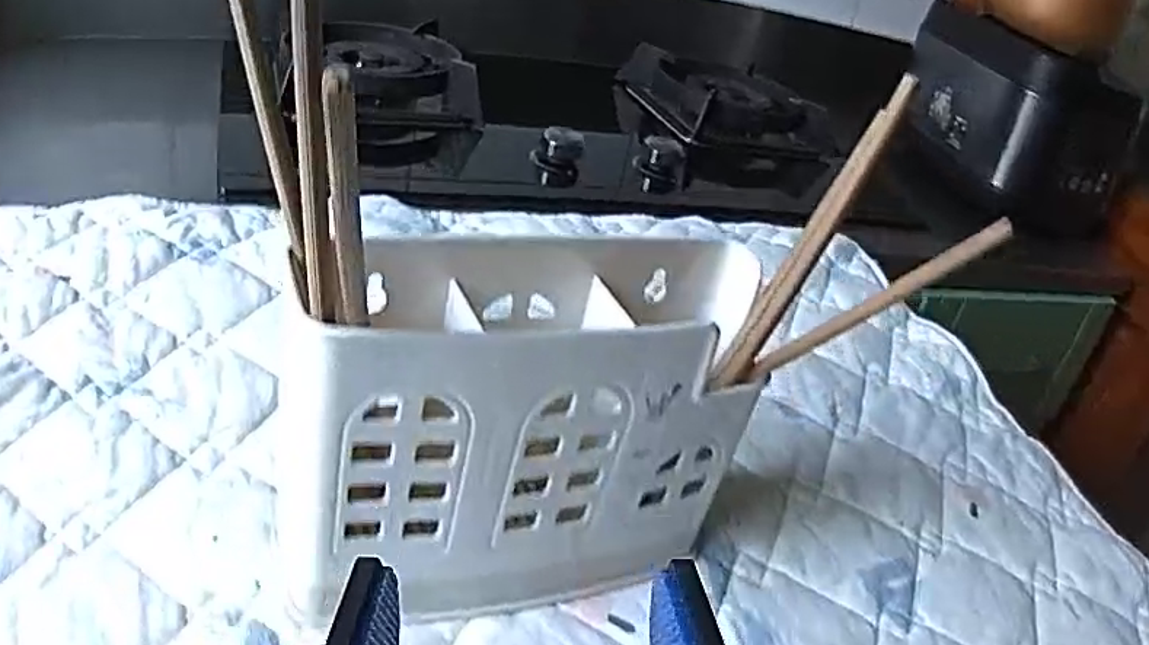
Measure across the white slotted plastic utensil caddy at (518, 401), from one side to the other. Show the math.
True size ≈ 15.4 cm
Edge pixels: (518, 238), (518, 606)
Size in pixels = 606 - 238 = 368 px
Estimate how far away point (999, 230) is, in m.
0.29
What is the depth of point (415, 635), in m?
0.35
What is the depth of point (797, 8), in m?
1.25
